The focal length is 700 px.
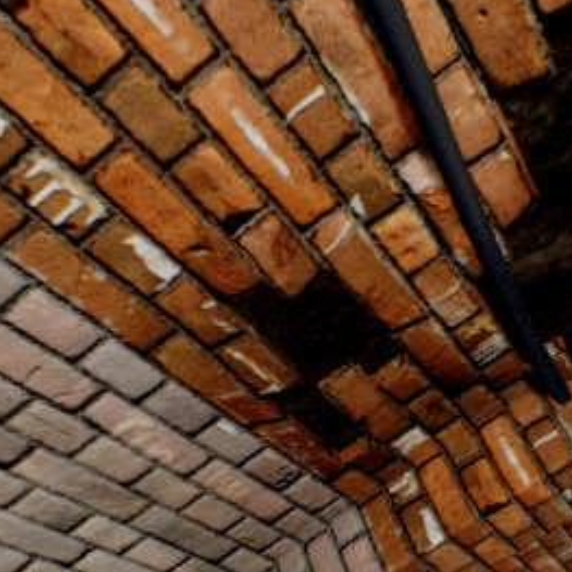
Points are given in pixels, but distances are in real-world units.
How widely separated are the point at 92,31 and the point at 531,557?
2063 mm

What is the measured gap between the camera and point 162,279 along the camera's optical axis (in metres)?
1.22

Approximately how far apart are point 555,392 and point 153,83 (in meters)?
1.08

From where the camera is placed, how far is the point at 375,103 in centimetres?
112

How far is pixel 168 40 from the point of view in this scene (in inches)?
39.8

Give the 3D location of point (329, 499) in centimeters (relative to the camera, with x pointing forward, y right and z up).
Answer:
(171, 11, -55)

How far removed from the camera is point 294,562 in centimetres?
176

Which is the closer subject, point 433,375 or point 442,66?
point 442,66

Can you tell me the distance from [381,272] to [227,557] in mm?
898

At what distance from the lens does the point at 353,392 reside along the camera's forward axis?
146 centimetres

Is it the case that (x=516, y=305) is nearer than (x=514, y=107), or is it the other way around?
(x=514, y=107)

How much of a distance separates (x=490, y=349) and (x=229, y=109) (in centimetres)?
75

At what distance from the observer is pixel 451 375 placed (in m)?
1.50

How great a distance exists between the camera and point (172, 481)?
1513 millimetres

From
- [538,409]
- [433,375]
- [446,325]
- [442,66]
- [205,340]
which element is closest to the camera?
[442,66]

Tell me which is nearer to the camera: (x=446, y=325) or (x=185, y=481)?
(x=446, y=325)

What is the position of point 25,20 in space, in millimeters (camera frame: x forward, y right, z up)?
(959, -318, 317)

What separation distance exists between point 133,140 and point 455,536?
112cm

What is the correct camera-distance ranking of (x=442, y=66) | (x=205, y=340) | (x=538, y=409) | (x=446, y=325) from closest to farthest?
(x=442, y=66), (x=205, y=340), (x=446, y=325), (x=538, y=409)

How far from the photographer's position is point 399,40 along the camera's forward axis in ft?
3.27

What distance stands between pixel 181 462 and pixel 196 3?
901 mm

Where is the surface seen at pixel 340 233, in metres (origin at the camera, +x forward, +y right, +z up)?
(1.24, 0.10, 0.08)

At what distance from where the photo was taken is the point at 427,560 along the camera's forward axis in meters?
1.60
